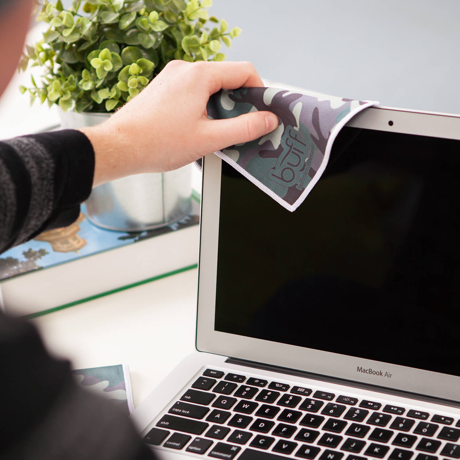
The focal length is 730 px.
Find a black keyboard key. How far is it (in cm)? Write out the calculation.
Pixel: (182, 424)
Opposite edges: (159, 421), (206, 427)
Size in the image = √((206 − 159)² + (427 − 421)²) = 47 px
Actual size ≈ 3.7 cm
Depth = focal length × actual size / size in the image = 730 × 3.7 / 47 = 57.5 cm
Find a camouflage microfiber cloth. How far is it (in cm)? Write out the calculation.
Pixel: (289, 141)
Opposite edges: (216, 152), (376, 103)
Size in the image = √((376 − 216)² + (152 − 103)²) = 167 px
Actual size ≈ 13.3 cm
Depth = focal length × actual size / size in the image = 730 × 13.3 / 167 = 58.1 cm
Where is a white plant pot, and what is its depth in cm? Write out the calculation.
Pixel: (135, 192)
Opposite edges: (61, 125), (174, 220)
Size in the image = √((174 − 61)² + (220 − 125)²) = 148 px
Actual size ≈ 15.7 cm
Depth = focal length × actual size / size in the image = 730 × 15.7 / 148 = 77.4 cm
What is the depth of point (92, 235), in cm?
77.8
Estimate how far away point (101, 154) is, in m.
0.583
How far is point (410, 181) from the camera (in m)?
0.564
